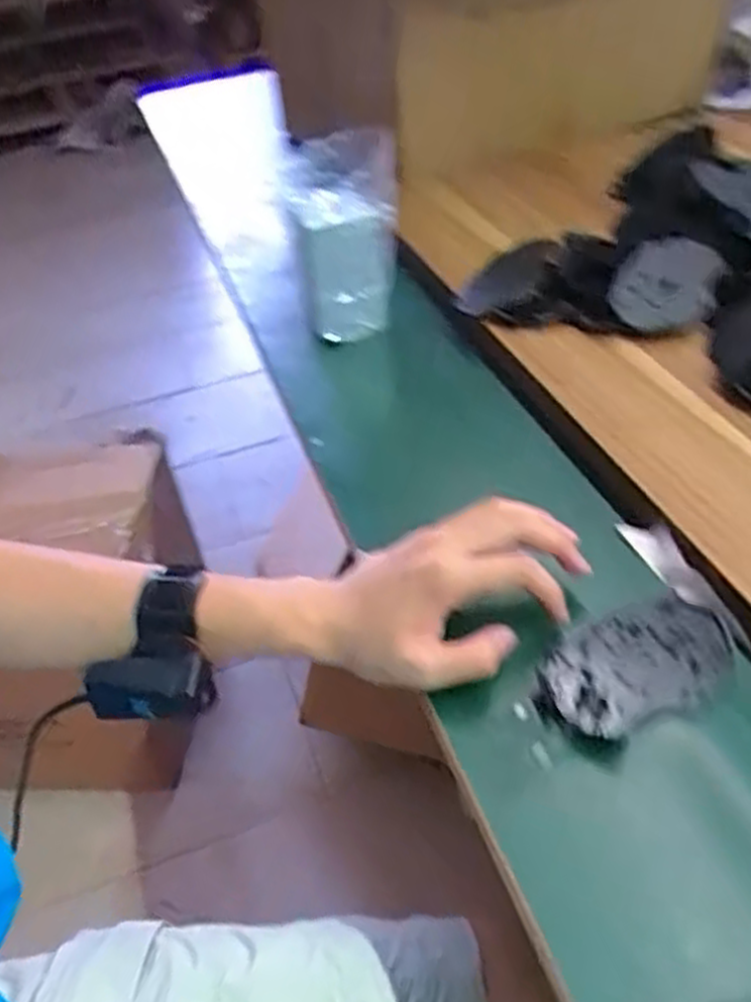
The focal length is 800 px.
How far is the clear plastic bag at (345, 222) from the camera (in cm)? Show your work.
Edges: (337, 131), (345, 343)
Physical size ≈ 18.5 cm
Size in pixels = √((345 - 337)² + (343 - 131)²) = 212 px
Distance from the camera = focal length · physical size / size in pixels = 800 · 18.5 / 212 = 69.8 cm
